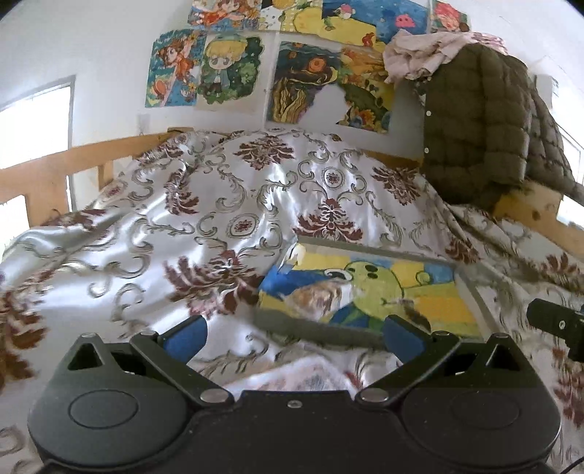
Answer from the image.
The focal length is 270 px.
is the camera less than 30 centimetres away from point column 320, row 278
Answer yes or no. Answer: no
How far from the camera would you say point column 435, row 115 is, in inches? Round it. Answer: 31
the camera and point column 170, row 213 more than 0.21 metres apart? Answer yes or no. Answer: yes
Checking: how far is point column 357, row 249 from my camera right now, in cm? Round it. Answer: 55
